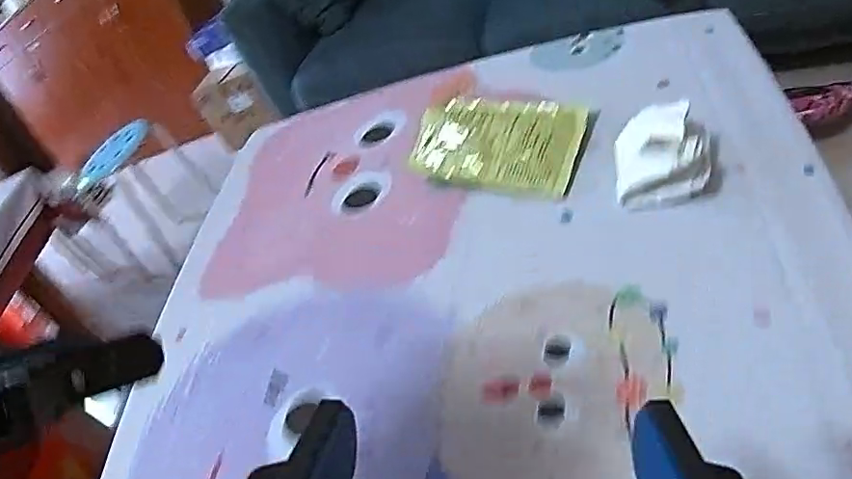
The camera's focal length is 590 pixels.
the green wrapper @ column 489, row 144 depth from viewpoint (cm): 51.4
